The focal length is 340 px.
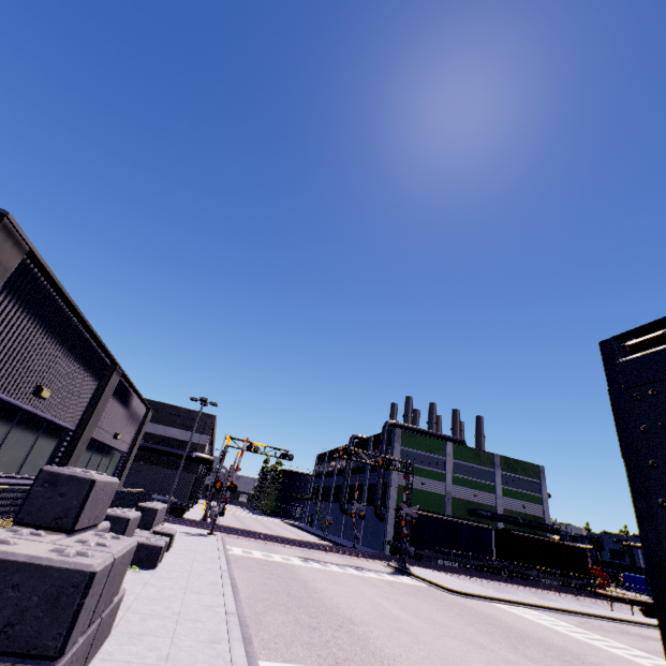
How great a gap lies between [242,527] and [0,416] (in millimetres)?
41351

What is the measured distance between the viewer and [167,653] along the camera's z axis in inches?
266

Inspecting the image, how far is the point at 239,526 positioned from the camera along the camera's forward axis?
43.0m

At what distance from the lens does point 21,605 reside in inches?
164

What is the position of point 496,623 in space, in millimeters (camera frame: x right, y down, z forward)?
(7956, 14219, 16831)

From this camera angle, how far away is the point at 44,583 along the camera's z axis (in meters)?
4.29

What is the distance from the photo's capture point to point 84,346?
403 inches

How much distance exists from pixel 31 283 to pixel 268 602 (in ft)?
42.6

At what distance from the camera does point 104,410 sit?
1276cm

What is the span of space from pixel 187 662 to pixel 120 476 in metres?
14.1

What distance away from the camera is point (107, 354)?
11.7 meters

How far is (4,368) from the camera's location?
7.17 m

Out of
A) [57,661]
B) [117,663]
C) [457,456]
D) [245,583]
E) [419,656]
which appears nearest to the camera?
[57,661]

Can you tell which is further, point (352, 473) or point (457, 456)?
point (352, 473)

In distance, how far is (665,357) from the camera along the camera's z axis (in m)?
1.23

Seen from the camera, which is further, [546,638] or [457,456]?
[457,456]

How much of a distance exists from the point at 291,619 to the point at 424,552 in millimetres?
31810

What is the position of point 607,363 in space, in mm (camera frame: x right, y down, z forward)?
(1125, 126, 1419)

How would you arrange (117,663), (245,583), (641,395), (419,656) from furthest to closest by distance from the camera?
1. (245,583)
2. (419,656)
3. (117,663)
4. (641,395)

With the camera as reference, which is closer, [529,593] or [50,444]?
[50,444]

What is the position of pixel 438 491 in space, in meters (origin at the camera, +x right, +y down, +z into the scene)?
(13.96, 21.18, 45.74)

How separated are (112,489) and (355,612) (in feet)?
37.1

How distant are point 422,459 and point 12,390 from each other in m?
46.7
